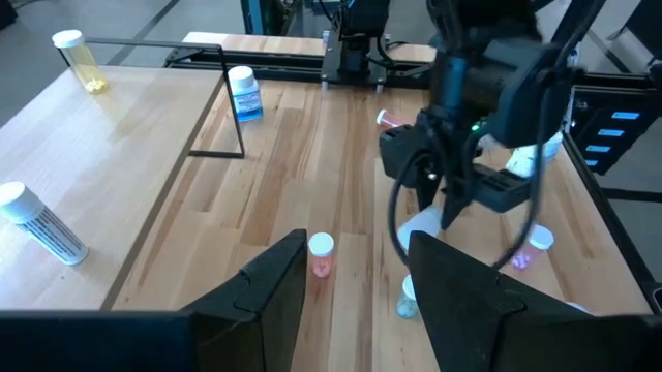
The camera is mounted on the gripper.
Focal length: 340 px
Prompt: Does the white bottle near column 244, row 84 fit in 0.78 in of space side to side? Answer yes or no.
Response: no

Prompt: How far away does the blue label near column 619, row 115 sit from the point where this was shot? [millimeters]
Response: 642 mm

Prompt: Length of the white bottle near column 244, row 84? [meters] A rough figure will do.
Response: 0.09 m

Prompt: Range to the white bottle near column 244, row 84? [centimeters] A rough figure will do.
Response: 53 cm

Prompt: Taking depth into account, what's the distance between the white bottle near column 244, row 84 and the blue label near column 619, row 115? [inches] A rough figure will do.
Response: 28 in

